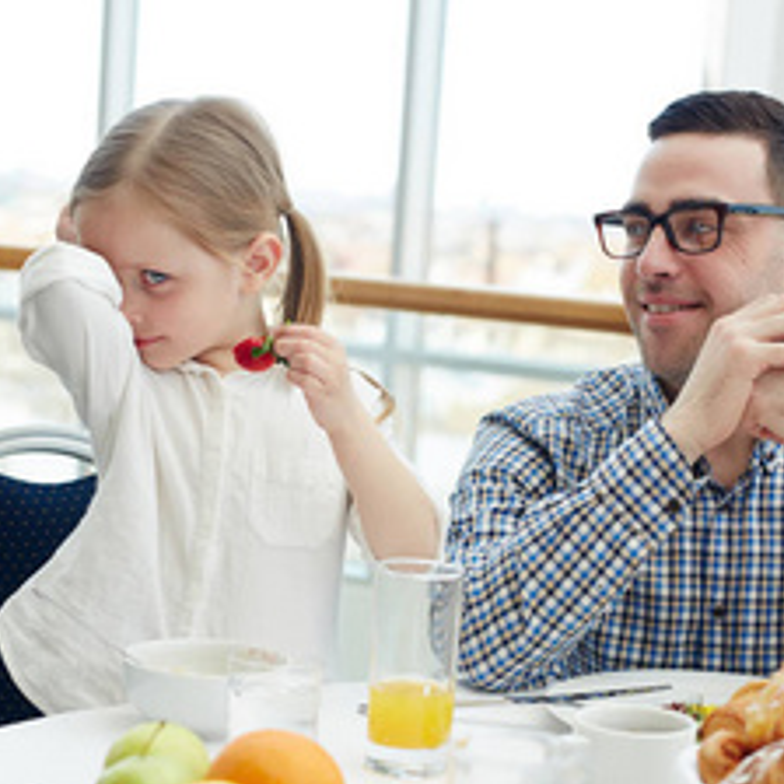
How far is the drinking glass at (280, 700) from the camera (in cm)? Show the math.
Edges: (228, 695), (321, 695)
True size ≈ 7.0 cm
Size in pixels = 321 − 228 = 93 px
Focal length ≈ 1710 px
Distance from the camera = focal length × true size / size in pixels = 1710 × 7.0 / 93 = 128.7 cm
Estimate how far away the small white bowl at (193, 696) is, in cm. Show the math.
Edges: (126, 695), (282, 660)
True size ≈ 12.4 cm
Size in pixels = √((282 − 126)² + (695 − 660)²) = 160 px
Distance from the camera = focal length × true size / size in pixels = 1710 × 12.4 / 160 = 132.5 cm
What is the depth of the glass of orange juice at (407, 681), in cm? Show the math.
Edges: (420, 560), (406, 776)
True size ≈ 16.5 cm
Size in pixels = √((420 − 406)² + (776 − 560)²) = 216 px
Distance from the camera = focal length × true size / size in pixels = 1710 × 16.5 / 216 = 130.6 cm
